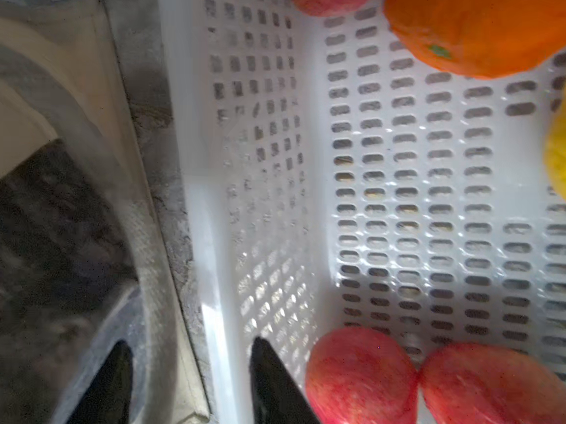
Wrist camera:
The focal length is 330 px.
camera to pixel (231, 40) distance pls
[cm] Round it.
14 centimeters
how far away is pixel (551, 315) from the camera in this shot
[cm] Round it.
22 centimeters
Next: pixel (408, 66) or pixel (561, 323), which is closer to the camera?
Pixel (408, 66)
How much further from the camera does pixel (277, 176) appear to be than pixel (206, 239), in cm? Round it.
4 centimeters
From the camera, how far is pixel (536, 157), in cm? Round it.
20 centimeters
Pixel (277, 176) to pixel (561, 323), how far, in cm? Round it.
16 centimeters
